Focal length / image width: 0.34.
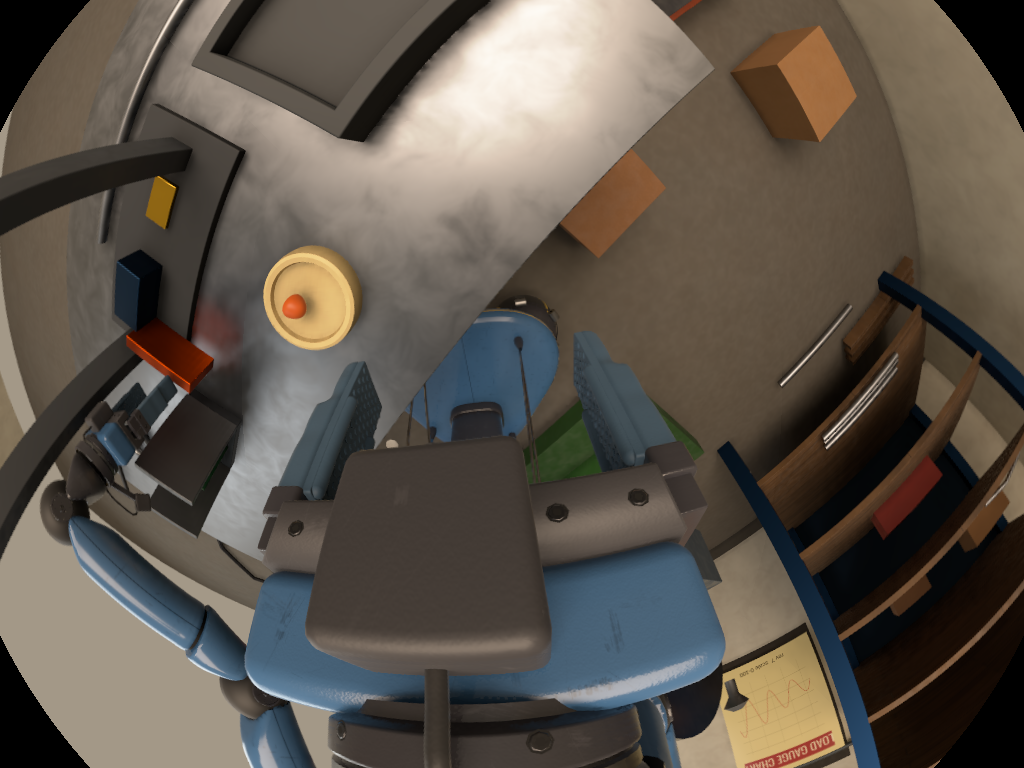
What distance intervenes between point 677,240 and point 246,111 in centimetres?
129.9

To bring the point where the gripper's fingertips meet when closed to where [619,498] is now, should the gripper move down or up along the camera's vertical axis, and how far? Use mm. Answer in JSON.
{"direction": "down", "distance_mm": 30}

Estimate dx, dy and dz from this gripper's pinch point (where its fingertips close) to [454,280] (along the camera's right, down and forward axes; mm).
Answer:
(-45, -109, 209)

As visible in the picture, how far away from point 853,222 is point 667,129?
1280mm

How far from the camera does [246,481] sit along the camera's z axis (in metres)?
0.534

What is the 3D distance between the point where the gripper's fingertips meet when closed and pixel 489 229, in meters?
0.239

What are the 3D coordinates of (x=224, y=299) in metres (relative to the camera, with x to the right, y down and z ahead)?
(-0.379, -0.111, 0.332)

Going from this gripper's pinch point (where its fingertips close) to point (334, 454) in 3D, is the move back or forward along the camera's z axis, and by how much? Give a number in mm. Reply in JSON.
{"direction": "back", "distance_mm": 55}

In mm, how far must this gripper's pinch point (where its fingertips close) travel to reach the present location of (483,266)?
238

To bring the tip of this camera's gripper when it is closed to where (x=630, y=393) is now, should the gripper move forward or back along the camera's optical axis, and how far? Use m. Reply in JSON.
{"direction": "back", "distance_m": 0.047}

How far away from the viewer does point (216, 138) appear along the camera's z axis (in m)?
0.207

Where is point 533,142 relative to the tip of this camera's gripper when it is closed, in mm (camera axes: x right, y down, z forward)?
(40, -236, 128)

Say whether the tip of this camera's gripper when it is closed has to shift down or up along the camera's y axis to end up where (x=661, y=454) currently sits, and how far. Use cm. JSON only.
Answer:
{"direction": "down", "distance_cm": 2.5}

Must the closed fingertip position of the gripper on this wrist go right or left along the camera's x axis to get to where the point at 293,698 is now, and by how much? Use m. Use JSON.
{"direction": "left", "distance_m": 0.022}

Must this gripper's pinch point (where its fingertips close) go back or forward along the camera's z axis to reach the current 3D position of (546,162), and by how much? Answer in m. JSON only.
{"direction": "forward", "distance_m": 0.142}

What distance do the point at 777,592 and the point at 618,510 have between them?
144.25 inches

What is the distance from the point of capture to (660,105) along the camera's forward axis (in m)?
0.260

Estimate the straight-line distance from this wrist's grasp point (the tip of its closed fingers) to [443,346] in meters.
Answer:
0.267

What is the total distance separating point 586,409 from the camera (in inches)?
5.56

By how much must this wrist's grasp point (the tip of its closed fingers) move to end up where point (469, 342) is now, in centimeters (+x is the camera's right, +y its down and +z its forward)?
(-10.4, -11.4, 82.7)
